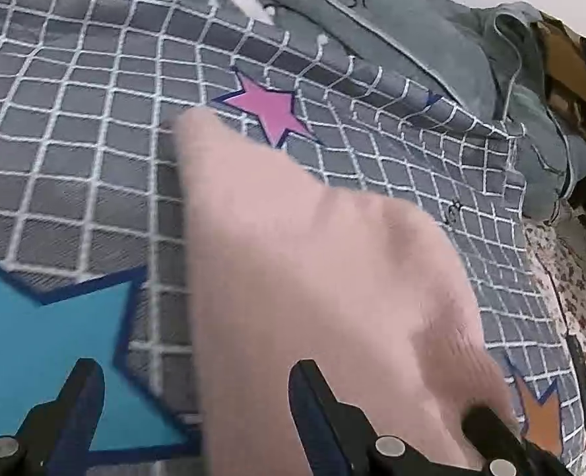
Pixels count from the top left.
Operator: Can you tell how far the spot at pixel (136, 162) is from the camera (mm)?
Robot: 281 millimetres.
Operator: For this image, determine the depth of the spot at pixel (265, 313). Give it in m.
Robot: 0.197 metres.
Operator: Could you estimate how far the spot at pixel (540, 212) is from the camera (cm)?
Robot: 67.4 centimetres.
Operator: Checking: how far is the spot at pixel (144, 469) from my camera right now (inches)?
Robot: 6.3 inches.
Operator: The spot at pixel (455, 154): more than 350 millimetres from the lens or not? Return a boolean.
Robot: True
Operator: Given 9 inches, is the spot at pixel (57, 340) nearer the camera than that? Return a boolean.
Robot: True
